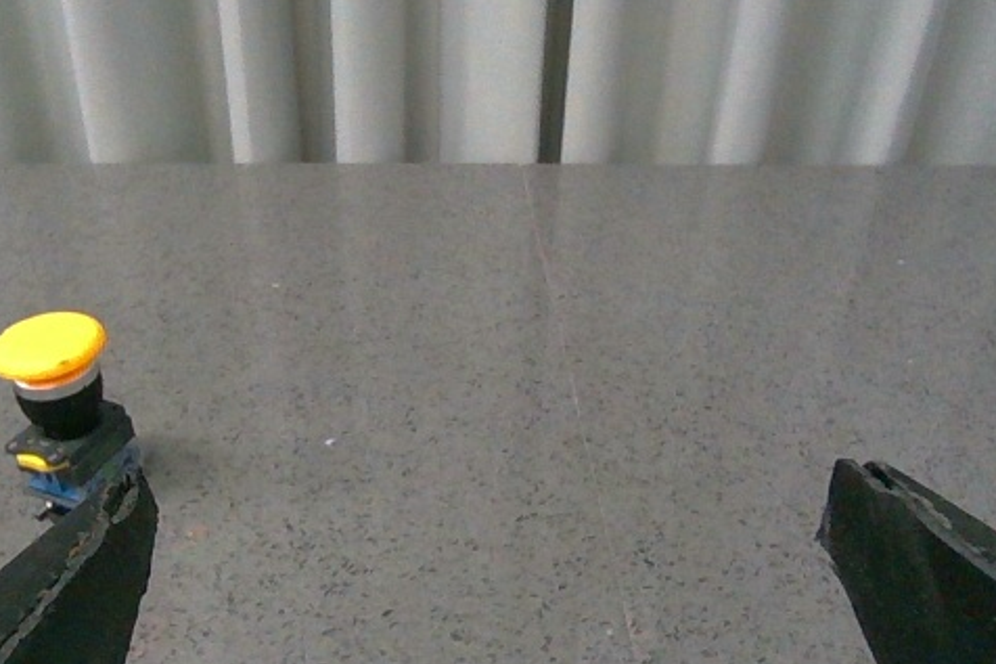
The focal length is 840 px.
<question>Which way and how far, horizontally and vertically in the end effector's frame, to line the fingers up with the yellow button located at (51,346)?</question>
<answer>12.9 cm to the left, 8.8 cm down</answer>
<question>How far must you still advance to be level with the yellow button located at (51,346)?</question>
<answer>16.7 cm</answer>
